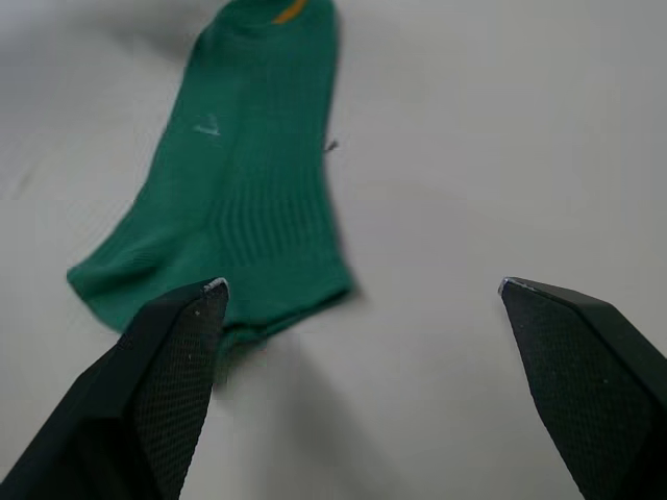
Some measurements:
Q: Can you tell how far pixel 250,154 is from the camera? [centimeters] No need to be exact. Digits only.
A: 17
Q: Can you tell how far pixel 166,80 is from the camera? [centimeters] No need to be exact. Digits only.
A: 22
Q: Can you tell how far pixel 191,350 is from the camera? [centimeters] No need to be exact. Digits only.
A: 8
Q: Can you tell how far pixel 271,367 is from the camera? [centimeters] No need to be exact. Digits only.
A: 12
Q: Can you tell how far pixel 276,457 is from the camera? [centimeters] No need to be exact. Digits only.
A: 11
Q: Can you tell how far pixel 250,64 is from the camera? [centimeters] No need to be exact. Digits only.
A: 20
